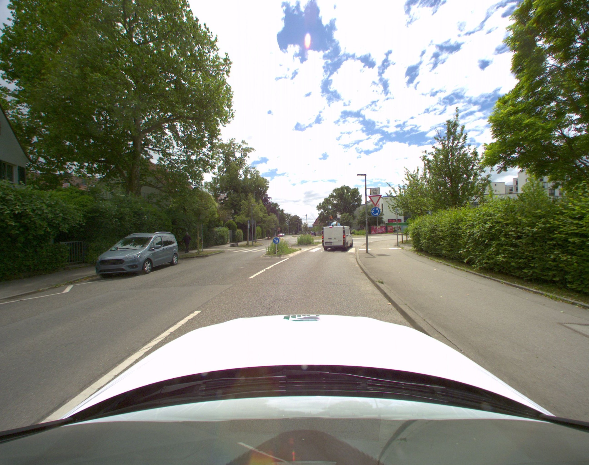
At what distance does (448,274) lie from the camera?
676 centimetres

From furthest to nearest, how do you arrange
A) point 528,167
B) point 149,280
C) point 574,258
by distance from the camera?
point 149,280, point 528,167, point 574,258

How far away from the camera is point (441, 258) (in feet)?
31.8

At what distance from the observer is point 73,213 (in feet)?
30.5

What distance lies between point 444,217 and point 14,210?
15575mm

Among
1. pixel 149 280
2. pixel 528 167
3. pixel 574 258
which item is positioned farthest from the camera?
pixel 149 280

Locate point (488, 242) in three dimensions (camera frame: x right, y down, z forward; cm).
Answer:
(566, 33, 658)

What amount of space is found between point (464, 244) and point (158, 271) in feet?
40.6

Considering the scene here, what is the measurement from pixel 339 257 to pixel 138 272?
9773 mm

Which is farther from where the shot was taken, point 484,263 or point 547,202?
point 484,263

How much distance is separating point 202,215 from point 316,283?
12984 mm

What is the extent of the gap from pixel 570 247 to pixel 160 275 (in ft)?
38.1

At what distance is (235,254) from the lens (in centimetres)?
1666

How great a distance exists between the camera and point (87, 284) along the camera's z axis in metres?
7.89

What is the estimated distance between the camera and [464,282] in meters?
5.68

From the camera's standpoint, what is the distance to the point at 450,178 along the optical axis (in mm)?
12061

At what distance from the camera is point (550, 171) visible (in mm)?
6043

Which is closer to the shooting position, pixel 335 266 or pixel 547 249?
pixel 547 249

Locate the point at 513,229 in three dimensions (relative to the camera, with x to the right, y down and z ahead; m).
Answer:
(5.38, -0.04, 5.52)

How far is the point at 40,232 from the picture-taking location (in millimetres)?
8019

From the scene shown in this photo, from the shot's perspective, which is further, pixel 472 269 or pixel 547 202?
pixel 472 269

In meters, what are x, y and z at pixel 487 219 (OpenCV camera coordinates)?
(5.71, -0.34, 6.67)

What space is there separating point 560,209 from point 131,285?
11.3m
